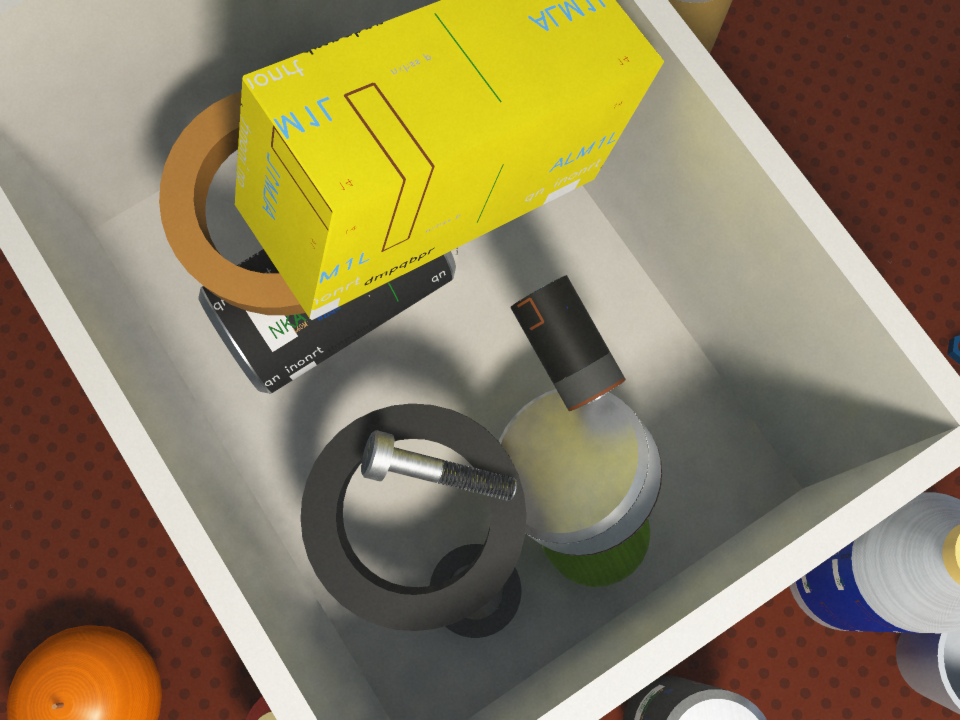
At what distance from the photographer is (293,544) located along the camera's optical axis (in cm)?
64.1

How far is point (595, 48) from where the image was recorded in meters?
0.461

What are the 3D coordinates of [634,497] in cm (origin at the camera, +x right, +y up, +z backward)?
(7.6, -6.8, -54.0)

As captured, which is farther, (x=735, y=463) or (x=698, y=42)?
(x=735, y=463)

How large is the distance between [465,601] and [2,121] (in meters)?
0.331

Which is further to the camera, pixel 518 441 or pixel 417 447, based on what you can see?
pixel 417 447

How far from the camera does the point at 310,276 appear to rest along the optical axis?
0.454 meters

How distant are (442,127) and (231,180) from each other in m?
0.305

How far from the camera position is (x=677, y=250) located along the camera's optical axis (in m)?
0.610

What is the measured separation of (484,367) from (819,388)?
0.207 metres

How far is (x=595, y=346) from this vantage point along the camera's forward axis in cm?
53.9

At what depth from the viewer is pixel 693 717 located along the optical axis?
1.623 feet

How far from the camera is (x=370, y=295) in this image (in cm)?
55.2

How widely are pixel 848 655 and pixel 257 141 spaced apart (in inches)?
17.45

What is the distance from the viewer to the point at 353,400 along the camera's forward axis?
66.1 centimetres

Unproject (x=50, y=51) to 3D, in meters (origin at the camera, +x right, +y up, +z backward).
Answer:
(-0.204, 0.147, -0.520)

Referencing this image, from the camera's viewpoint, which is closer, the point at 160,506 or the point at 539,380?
the point at 160,506
